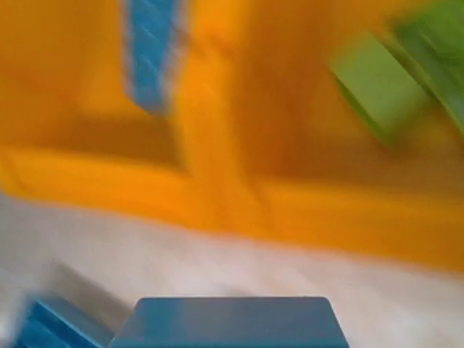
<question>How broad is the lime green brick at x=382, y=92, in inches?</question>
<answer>0.8 inches</answer>
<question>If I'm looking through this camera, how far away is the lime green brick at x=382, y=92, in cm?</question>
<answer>18.5 centimetres</answer>
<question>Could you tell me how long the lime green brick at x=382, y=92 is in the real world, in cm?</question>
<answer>3.4 centimetres</answer>
